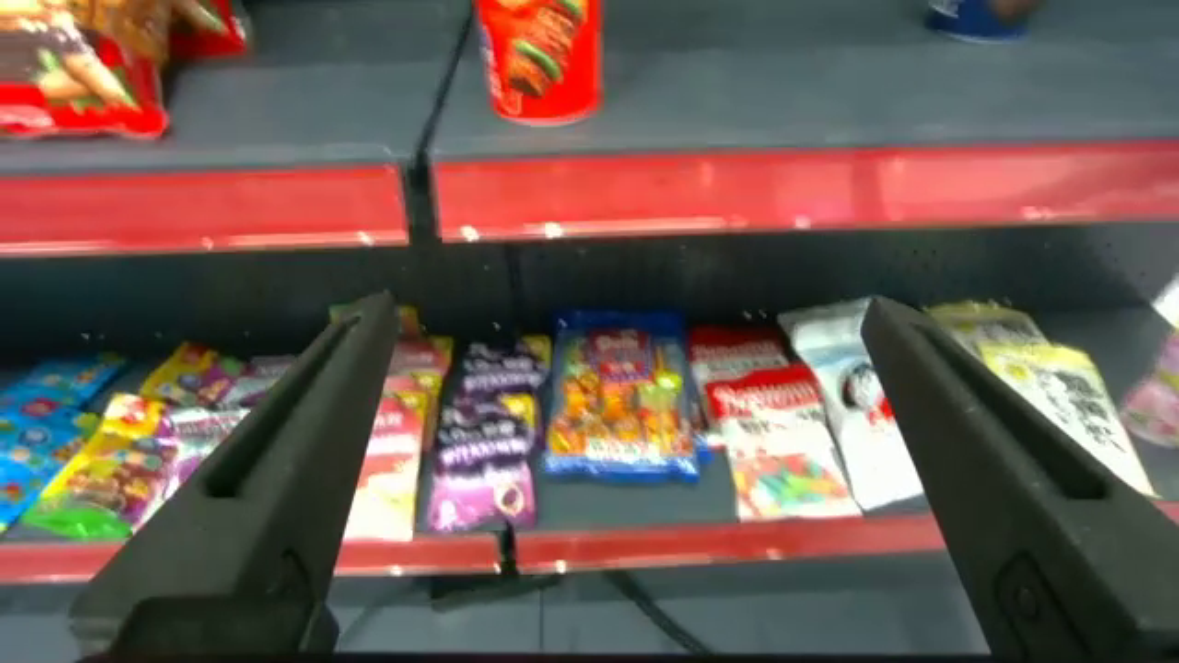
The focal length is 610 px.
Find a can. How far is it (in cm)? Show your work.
Pixel: (538, 34)
Endpoints: (485, 62), (601, 62)
Size in the image = 601 − 485 = 116 px
Physical size ≈ 6.3 cm
Distance = focal length × physical size / size in the image = 610 × 6.3 / 116 = 33.1 cm
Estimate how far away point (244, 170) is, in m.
0.317
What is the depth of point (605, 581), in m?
0.949
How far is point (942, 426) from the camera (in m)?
0.101
